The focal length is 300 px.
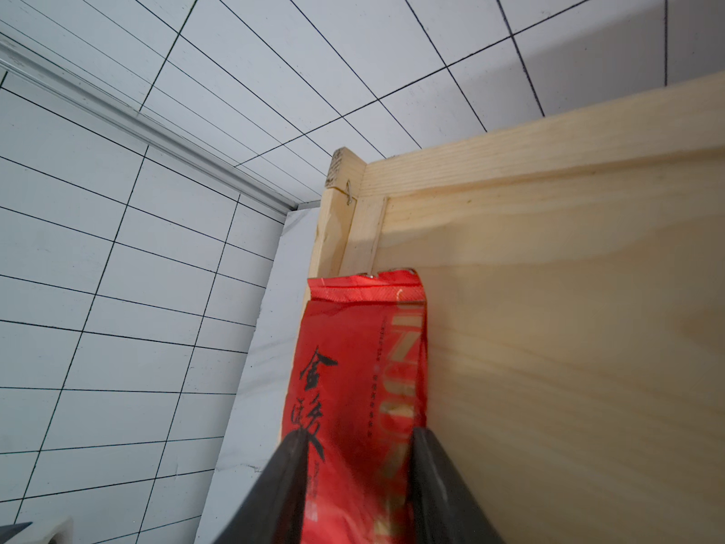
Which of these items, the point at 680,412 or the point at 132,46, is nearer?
the point at 680,412

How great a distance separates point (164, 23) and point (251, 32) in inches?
3.78

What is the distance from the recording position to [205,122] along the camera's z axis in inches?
17.88

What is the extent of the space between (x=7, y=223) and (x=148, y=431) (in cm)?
36.4

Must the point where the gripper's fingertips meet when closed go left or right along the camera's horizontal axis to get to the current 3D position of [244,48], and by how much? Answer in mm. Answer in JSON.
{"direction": "left", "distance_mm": 116}

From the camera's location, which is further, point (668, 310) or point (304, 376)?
point (304, 376)

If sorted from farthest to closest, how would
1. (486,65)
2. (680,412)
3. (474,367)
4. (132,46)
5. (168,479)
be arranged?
(168,479) > (132,46) > (486,65) > (474,367) > (680,412)

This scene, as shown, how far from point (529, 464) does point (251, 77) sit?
15.59 inches

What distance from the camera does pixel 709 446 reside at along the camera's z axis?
0.062 meters

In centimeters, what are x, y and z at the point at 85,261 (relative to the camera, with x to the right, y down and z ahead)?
(-42.8, -1.5, 46.3)

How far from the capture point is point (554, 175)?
3.77 inches

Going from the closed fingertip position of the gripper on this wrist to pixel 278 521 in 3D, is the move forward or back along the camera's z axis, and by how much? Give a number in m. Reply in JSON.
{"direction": "back", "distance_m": 0.032}

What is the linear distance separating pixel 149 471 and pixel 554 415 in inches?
27.32

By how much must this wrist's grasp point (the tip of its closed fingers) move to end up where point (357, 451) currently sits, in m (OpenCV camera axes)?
(-0.001, -0.001, -0.005)

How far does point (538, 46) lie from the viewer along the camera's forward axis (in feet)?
0.736

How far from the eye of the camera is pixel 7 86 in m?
0.399

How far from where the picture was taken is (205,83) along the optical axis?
1.207 feet

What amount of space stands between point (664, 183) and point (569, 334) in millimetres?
42

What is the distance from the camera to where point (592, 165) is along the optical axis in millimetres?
88

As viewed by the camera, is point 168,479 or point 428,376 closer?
point 428,376

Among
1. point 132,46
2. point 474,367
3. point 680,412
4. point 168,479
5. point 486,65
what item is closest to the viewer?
point 680,412

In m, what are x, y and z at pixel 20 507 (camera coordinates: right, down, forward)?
(-0.490, 0.315, 0.425)

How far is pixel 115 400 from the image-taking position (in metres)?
0.497

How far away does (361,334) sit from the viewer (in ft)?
0.341

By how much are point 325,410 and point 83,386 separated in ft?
1.885

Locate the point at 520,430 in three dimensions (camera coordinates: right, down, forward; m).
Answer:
(0.043, 0.041, 0.084)

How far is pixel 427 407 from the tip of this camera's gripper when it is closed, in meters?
0.025
